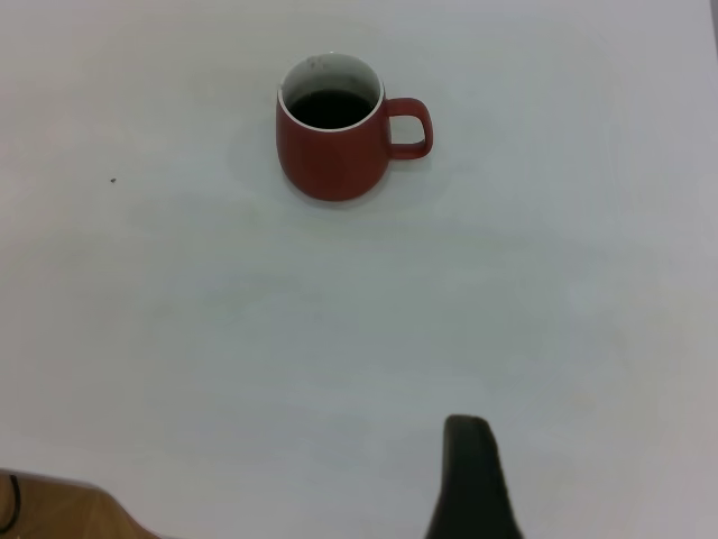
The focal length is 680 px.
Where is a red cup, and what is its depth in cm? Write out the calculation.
Location: (334, 142)
Opposite edges: (305, 60), (379, 179)
Size in pixels = sqrt((379 - 305)^2 + (179 - 60)^2) = 140 px
Actual size: about 11.1 cm
Depth = focal length * actual size / size in pixels = 680 * 11.1 / 140 = 53.9 cm
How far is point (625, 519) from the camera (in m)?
0.463
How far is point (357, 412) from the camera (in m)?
0.495
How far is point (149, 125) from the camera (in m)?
0.620
